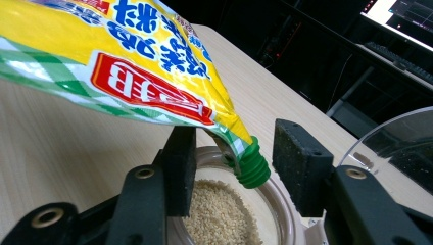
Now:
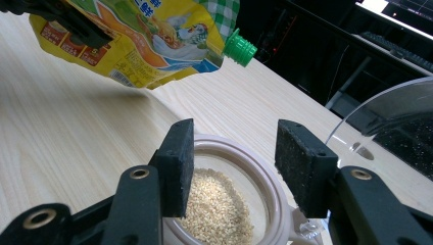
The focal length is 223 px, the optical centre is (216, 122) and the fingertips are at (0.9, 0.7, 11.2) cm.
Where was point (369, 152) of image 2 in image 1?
[385, 173]
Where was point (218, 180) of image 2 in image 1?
[228, 193]
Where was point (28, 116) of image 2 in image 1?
[34, 116]
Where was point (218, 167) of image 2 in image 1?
[227, 180]
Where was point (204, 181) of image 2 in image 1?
[215, 194]
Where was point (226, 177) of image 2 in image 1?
[234, 189]
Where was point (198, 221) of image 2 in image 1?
[208, 235]
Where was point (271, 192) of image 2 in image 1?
[284, 210]
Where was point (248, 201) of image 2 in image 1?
[257, 216]
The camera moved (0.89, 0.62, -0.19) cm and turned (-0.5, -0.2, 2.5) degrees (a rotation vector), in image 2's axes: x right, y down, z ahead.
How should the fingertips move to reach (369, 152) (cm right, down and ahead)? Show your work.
In image 1: (385, 173)
Lens distortion: small
Corrected for the turn = (385, 173) rotated by (0.5, 0.2, -2.5) degrees = (388, 164)
Disparity in x = 388 - 369 = 19 px
Pixels from centre = 388 - 216 = 172 px
Depth = (focal length × move right - pixels from centre × move ahead) / disparity = (223 × 0.89 - 172 × (-0.19)) / 19 = (198.47 - (-32.68)) / 19 = 231.15 / 19 = 12.2 cm
Right of the camera = (x - centre x) × depth / focal length = (369 - 216) × 12.2 / 223 = 8.4 cm
Down from the camera = (y - centre y) × depth / focal length = (152 - 122) × 12.2 / 223 = 1.6 cm
From the fingertips = (right, down, depth) - fingertips = (8.4, 1.6, 12.2) - (0.9, 0.7, 11.2) = (7.5, 0.9, 1.0) cm
Between the fingers? no
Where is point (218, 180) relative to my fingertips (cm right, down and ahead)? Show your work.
In image 1: (228, 193)
Lens distortion: small
Corrected for the turn = (228, 193) rotated by (0.5, 0.2, -2.5) degrees = (232, 190)
Disparity in x = 232 - 218 = 14 px
Pixels from centre = 232 - 216 = 16 px
Depth = (focal length × move right - pixels from centre × move ahead) / disparity = (223 × 0.89 - 16 × (-0.19)) / 14 = (198.47 - (-3.04)) / 14 = 201.51 / 14 = 14.4 cm
Right of the camera = (x - centre x) × depth / focal length = (218 - 216) × 14.4 / 223 = 0.1 cm
Down from the camera = (y - centre y) × depth / focal length = (180 - 122) × 14.4 / 223 = 3.7 cm
From the fingertips = (right, down, depth) - fingertips = (0.1, 3.7, 14.4) - (0.9, 0.7, 11.2) = (-0.8, 3.0, 3.2) cm
Between the fingers? no
